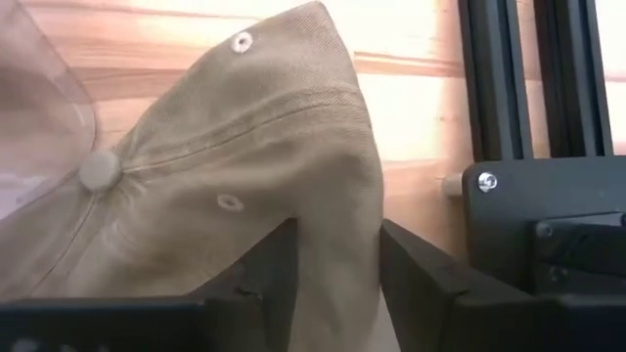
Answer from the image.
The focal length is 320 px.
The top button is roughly 16 mm across.
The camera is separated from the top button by 120 mm.
